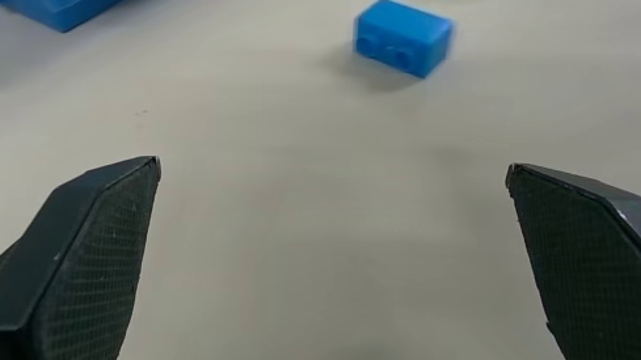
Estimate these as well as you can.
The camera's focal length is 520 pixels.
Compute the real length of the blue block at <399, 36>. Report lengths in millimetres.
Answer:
35 mm, roughly.
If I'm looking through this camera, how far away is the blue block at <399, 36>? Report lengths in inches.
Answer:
The depth is 7.3 in.
